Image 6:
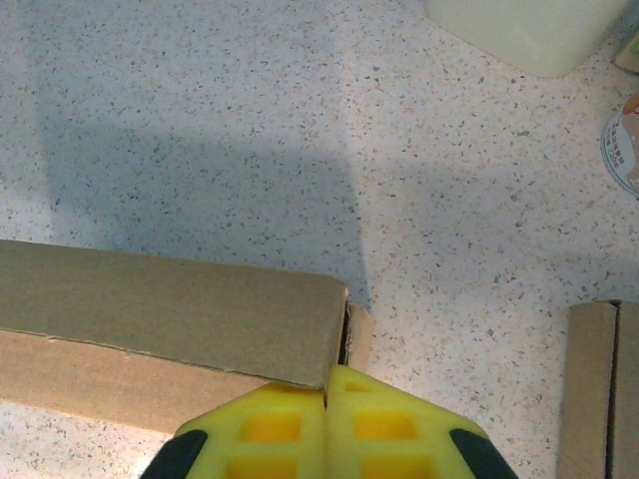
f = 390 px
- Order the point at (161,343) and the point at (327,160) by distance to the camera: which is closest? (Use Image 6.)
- the point at (161,343)
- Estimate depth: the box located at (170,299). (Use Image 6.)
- about 96 mm
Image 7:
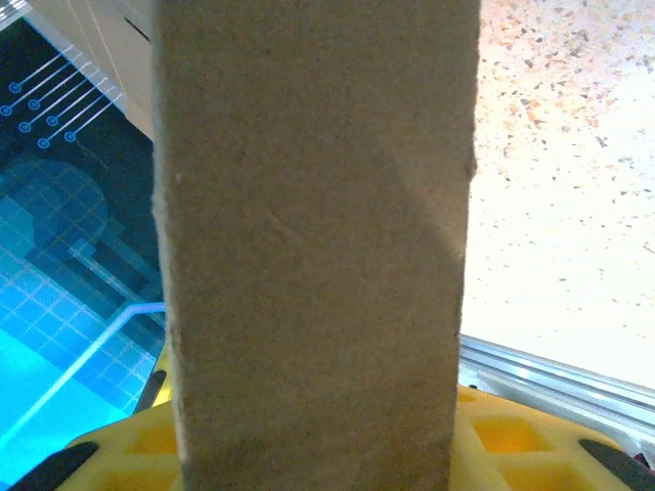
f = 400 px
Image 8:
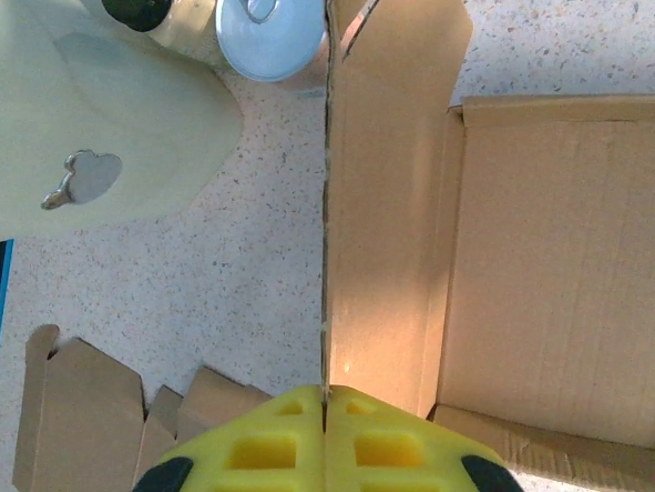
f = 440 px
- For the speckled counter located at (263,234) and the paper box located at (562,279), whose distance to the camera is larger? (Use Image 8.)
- the speckled counter
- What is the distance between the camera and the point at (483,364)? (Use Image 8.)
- about 274 mm
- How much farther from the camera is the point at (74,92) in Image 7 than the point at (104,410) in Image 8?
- 282 mm
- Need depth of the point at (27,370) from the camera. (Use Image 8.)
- about 478 mm
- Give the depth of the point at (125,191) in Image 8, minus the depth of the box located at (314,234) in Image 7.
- 228 mm
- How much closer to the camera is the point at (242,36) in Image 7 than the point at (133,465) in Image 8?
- 375 mm
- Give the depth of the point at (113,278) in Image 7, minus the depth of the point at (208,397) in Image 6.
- 654 mm
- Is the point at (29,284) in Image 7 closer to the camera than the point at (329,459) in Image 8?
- no
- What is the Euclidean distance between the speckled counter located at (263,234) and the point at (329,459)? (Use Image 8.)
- about 286 mm
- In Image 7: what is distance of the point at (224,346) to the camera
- about 52 mm
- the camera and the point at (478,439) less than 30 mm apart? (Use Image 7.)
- no
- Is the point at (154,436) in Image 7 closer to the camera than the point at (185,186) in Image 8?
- yes
